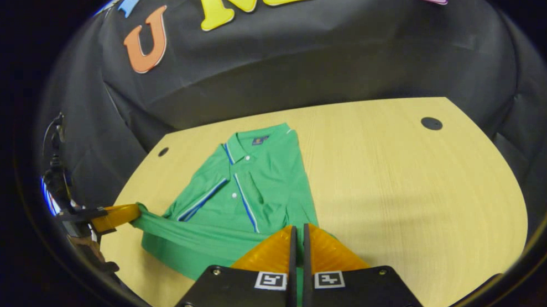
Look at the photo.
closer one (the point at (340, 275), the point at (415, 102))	The point at (340, 275).
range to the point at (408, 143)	26.2 centimeters.
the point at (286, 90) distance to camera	47.0 centimeters.
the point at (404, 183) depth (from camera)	21.3 centimeters.
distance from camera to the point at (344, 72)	38.3 centimeters.
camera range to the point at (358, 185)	24.6 centimeters.
